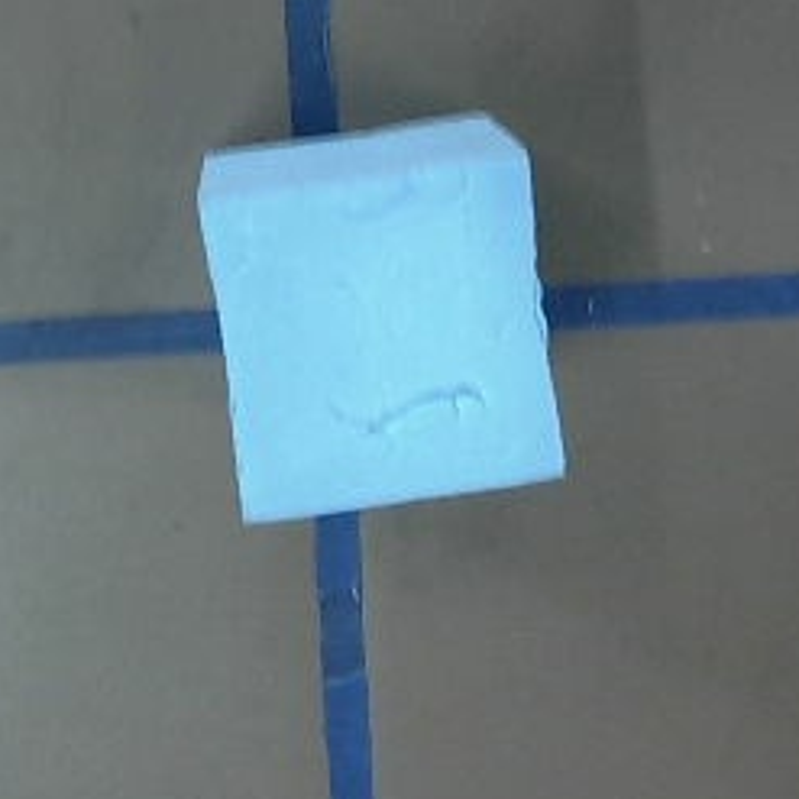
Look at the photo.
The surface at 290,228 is 58 millimetres above the table.
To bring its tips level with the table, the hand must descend 169 millimetres.
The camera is 315 millimetres above the table.
